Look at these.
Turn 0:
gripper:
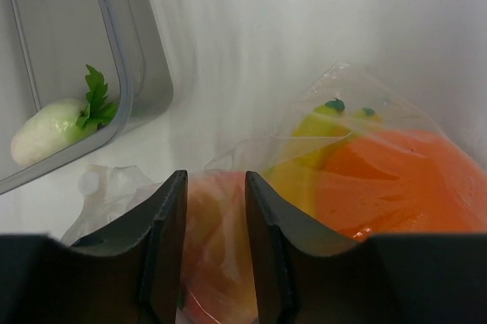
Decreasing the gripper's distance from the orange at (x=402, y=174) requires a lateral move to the right.
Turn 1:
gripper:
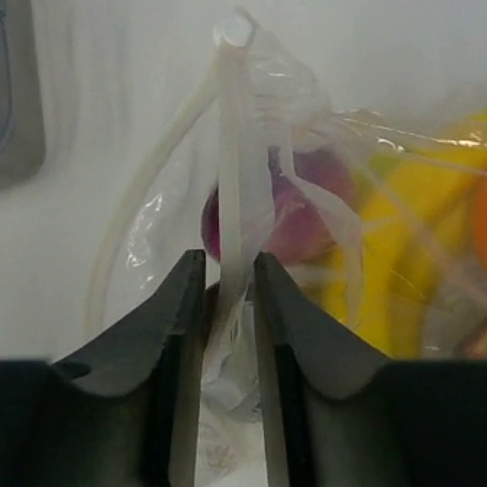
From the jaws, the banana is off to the right as seen in the photo.
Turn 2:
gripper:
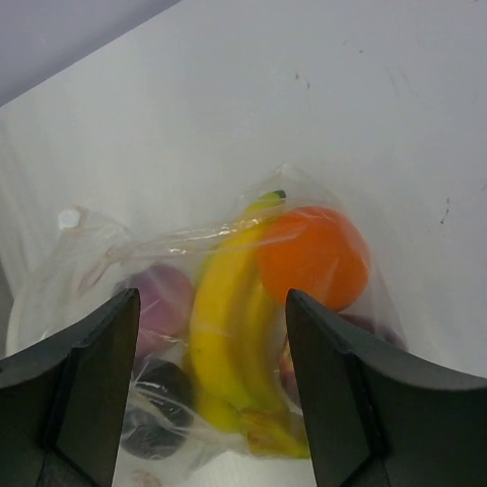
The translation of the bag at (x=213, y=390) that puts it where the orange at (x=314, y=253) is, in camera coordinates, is 0.07m to the right, 0.09m up and 0.01m back.
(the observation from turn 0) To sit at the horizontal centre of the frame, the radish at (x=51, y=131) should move right.
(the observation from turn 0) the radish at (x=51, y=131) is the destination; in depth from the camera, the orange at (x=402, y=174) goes farther
